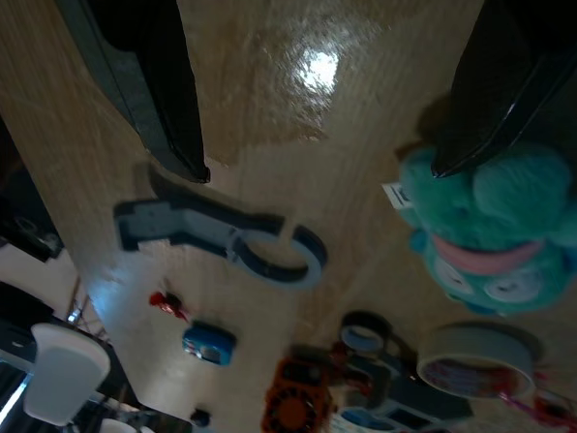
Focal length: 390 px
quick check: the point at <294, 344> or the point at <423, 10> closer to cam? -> The closer one is the point at <423, 10>.
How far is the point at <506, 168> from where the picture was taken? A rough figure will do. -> About 136 millimetres.
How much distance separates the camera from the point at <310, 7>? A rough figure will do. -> Its depth is about 151 millimetres.
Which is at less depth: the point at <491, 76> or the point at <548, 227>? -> The point at <491, 76> is nearer the lens.
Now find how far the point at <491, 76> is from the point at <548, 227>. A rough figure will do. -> It's about 86 millimetres.
